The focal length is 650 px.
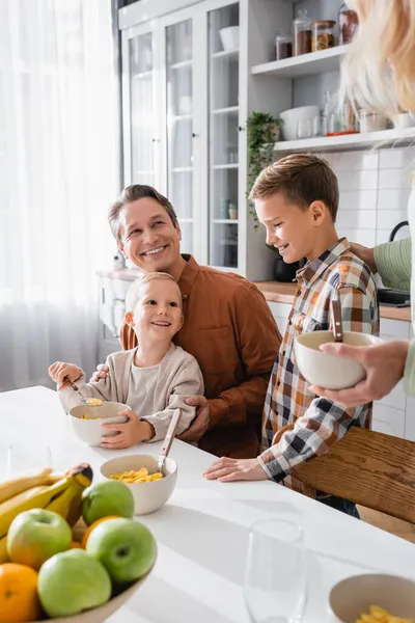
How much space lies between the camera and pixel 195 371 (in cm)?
163

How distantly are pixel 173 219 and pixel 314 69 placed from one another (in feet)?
6.42

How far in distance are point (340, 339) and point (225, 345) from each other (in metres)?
0.82

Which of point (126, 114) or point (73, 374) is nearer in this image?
point (73, 374)

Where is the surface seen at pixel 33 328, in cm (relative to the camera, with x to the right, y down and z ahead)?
(-109, 11, 406)

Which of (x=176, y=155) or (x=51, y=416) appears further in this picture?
(x=176, y=155)

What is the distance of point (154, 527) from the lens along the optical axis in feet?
3.43

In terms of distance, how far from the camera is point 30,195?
396 centimetres

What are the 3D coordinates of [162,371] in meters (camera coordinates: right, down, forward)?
(-0.11, 0.15, 1.63)

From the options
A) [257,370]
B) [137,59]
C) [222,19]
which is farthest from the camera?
[137,59]

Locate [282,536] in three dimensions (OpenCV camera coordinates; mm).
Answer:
(80, 238, 686)

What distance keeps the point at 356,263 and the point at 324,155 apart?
2.32 m

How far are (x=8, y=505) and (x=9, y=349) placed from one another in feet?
11.0

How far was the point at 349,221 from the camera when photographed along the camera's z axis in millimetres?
3502

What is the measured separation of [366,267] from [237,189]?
2.38 metres

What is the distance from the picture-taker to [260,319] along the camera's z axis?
1.77 metres

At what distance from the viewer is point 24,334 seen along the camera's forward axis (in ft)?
13.1

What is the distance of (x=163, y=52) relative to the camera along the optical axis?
3.99 meters

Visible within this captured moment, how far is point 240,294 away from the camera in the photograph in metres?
1.77

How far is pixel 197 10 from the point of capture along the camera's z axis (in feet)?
12.1

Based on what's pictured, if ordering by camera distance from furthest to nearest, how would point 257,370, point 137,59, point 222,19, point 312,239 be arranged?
point 137,59 → point 222,19 → point 257,370 → point 312,239

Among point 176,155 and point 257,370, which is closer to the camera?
point 257,370

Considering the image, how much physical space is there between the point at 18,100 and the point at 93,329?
150 centimetres
